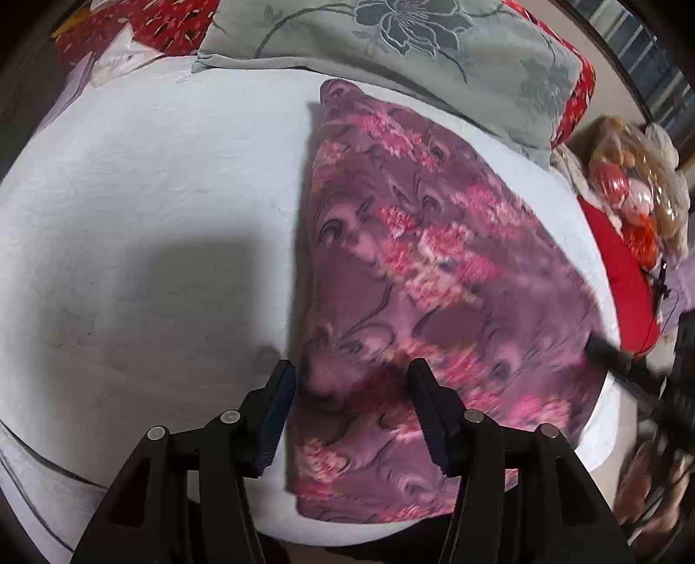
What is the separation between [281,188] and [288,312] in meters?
0.09

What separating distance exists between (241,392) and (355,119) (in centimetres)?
18.0

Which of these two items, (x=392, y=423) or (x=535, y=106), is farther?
(x=535, y=106)

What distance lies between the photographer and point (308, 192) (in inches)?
6.94

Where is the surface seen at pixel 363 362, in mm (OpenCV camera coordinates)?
(6, 31, 106)

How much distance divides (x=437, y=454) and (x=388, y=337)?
0.172 feet

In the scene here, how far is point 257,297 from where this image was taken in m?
0.14

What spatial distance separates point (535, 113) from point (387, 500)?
0.63 meters

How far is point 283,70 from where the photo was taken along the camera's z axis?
0.26 m

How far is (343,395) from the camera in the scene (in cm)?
10.3

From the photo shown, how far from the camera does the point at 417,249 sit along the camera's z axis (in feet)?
0.43

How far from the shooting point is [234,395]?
0.11 meters

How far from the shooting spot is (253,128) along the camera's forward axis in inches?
7.53

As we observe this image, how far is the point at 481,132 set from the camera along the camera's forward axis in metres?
0.38

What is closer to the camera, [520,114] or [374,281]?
[374,281]

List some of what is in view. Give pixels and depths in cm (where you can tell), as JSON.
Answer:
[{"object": "white bed cover", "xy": [152, 182]}, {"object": "purple floral garment", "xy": [417, 269], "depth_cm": 12.8}, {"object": "grey floral pillow", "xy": [391, 48]}]

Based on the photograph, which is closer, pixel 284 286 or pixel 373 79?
pixel 284 286

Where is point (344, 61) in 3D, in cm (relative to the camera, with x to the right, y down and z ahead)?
(-0.5, -30.5, 27.3)
